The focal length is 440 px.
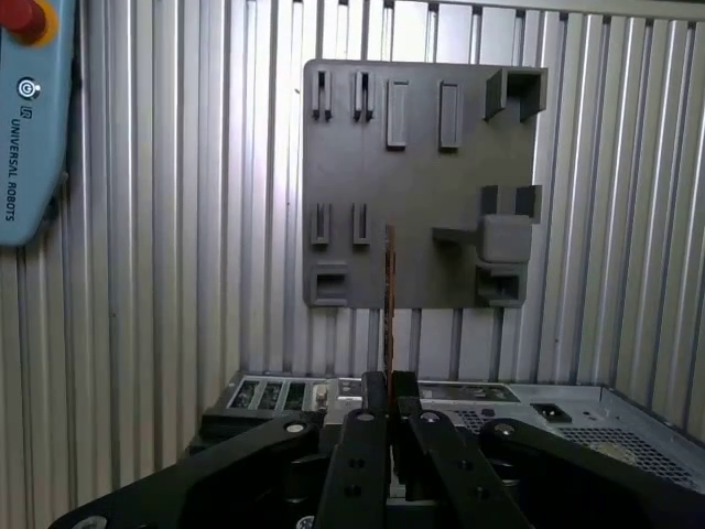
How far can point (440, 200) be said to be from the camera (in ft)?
1.27

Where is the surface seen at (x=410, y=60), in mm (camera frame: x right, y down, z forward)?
(50, -184, 382)

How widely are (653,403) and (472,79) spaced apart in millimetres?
359

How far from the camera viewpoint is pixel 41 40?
326 mm

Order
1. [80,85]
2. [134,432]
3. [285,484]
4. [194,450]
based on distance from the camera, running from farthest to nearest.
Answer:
[134,432] > [80,85] > [194,450] > [285,484]

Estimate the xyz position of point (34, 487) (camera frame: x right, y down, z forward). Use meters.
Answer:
(-0.301, 0.206, 0.407)

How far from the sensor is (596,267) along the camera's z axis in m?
0.41

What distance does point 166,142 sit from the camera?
1.244 ft

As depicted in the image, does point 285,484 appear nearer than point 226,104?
Yes

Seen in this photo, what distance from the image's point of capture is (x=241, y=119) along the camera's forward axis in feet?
1.25

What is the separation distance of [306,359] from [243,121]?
22.1cm

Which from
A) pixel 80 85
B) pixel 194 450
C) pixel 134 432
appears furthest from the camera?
pixel 134 432

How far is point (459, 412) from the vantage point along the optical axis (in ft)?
1.10

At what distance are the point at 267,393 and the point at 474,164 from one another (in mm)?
266

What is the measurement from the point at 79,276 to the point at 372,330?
0.882 feet

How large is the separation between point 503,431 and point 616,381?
385 millimetres

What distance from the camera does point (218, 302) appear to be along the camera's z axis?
0.40 metres

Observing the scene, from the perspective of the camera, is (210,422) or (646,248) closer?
(210,422)

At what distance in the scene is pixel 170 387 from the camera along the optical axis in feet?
1.32

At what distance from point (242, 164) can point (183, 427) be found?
24.9 centimetres

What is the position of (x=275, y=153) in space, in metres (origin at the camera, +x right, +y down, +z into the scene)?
(-0.068, -0.102, 0.385)

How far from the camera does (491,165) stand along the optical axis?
1.273 ft

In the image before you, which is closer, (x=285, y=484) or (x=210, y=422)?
(x=285, y=484)
